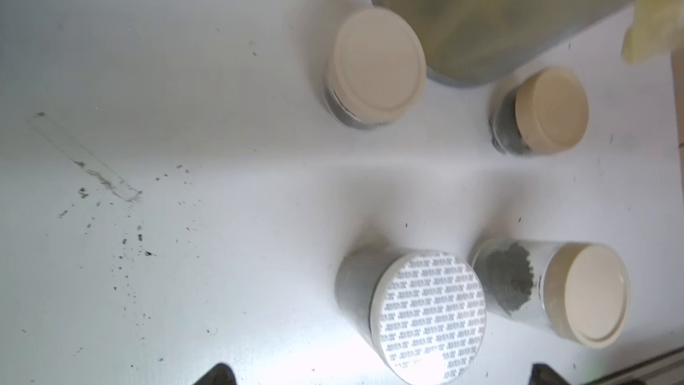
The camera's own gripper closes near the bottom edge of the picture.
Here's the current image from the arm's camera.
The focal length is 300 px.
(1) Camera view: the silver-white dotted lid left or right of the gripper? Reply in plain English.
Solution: With the gripper as reference, the silver-white dotted lid sits to the right.
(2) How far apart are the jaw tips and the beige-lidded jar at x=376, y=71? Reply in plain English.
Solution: The beige-lidded jar at x=376, y=71 lies roughly 8.2 in from the fingertips.
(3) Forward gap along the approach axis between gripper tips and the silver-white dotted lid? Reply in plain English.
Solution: The fingertips would draw level with the silver-white dotted lid after a forward move of 3.3 in.
